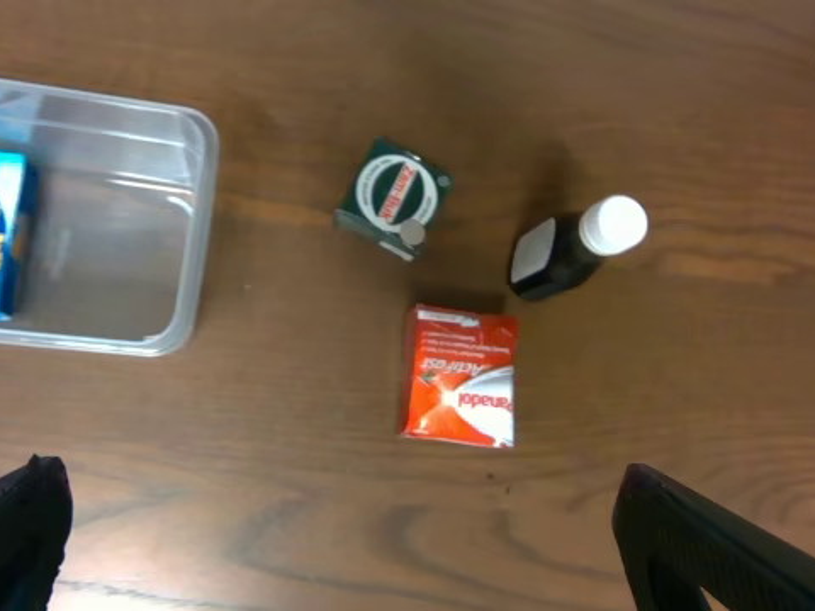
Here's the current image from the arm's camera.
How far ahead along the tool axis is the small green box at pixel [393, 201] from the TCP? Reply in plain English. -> The forward offset of the small green box at pixel [393, 201] from the gripper's fingertips along the gripper's pointing direction is 29.7 cm.
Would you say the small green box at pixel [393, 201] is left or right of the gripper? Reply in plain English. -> The small green box at pixel [393, 201] lies to the gripper's right.
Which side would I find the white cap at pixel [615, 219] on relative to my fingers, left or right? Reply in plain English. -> Horizontally, the white cap at pixel [615, 219] is offset from the gripper to the right.
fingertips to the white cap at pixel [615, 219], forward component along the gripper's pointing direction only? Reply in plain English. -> The approach depth from the fingertips to the white cap at pixel [615, 219] is about 22.0 cm.
